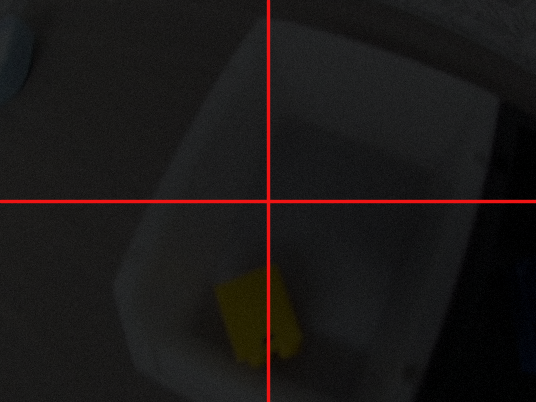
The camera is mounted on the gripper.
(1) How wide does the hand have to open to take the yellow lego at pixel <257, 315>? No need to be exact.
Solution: 3 centimeters.
